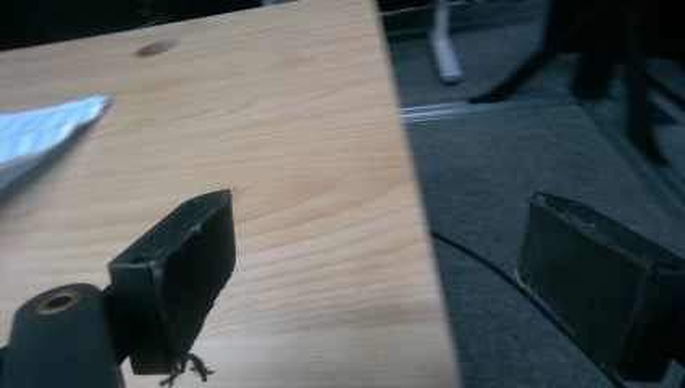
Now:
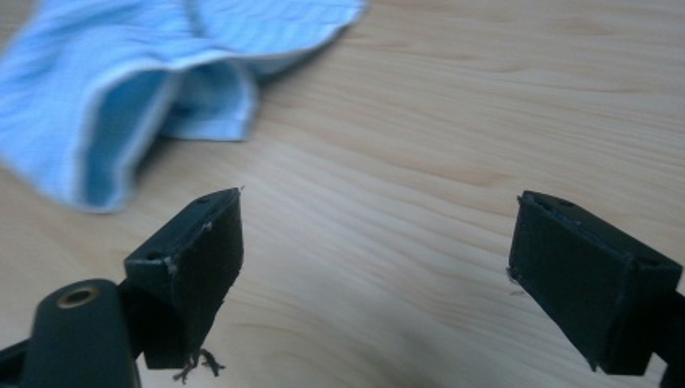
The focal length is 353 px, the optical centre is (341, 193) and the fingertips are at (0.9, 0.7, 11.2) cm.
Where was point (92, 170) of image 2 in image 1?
out of view
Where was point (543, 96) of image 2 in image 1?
[271, 117]
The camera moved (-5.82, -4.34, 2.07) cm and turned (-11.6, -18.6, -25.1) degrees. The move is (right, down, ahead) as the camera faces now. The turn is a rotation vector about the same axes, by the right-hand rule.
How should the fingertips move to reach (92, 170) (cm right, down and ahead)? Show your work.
Same point in image 1: out of view, so can't triangulate
Estimated depth ≈ 18.7 cm
Right of the camera ≈ -13.4 cm
Down from the camera ≈ -1.2 cm
Offset = (right, down, depth) - fingertips = (-13.4, -1.2, 18.7) - (0.9, 0.7, 11.2) = (-14.3, -1.9, 7.5) cm
Between the fingers? no
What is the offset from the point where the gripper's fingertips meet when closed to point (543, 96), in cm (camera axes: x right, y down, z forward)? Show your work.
Same point in image 1: (271, 117)
Lens distortion: small
Without the rotation = (271, 117) rotated by (11.6, 18.6, 25.1) degrees = (441, 40)
Shift in x = 441 - 543 = -102 px
Pixels from centre = 441 - 341 = 100 px
Depth = (focal length × move right - pixels from centre × move ahead) / shift = (353 × (-5.82) - 100 × 2.07) / (-102) = (-2054.46 - 207) / (-102) = -2261.46 / (-102) = 22.2 cm
Right of the camera = (x - centre x) × depth / focal length = (543 - 341) × 22.2 / 353 = 12.7 cm
Down from the camera = (y - centre y) × depth / focal length = (96 - 193) × 22.2 / 353 = -6.1 cm
Offset = (right, down, depth) - fingertips = (12.7, -6.1, 22.2) - (0.9, 0.7, 11.2) = (11.8, -6.8, 11.0) cm
Between the fingers? no
